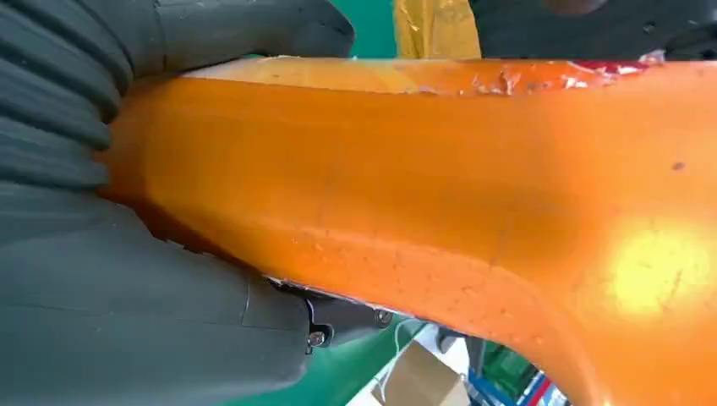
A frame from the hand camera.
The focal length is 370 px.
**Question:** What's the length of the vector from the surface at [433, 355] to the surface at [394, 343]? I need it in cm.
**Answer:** 11.4 centimetres

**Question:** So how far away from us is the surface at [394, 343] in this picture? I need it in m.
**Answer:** 0.730 metres

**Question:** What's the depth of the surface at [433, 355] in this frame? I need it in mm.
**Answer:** 785 millimetres

